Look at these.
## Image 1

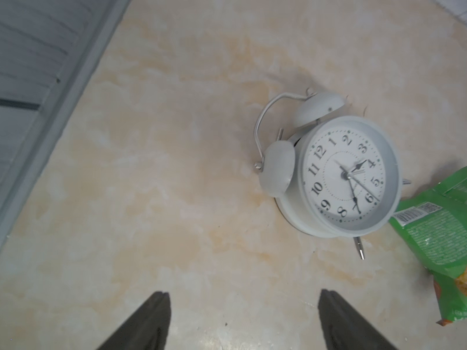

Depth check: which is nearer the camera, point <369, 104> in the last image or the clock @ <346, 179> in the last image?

the clock @ <346, 179> in the last image

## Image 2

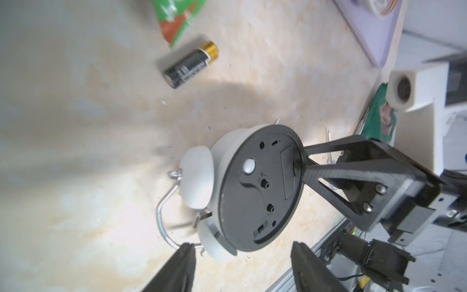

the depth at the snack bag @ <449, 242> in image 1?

18.5cm

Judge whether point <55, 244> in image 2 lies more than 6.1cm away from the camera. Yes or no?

yes

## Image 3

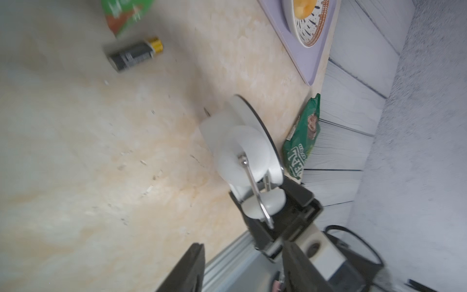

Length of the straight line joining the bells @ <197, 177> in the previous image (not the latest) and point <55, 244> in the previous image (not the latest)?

10.1cm

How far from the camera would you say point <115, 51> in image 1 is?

20.3cm

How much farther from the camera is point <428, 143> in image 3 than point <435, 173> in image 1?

28.9cm

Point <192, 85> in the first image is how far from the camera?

21.0cm

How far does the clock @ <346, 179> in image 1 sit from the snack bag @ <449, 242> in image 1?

12.5cm

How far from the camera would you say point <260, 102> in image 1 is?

21.9cm

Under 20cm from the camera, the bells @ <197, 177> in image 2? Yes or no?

yes

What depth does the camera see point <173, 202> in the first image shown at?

19.4cm

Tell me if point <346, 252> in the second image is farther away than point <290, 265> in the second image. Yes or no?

yes

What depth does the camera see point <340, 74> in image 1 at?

23.8cm

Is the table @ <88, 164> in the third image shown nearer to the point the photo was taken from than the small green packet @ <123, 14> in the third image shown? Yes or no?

no

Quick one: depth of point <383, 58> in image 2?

37.7cm

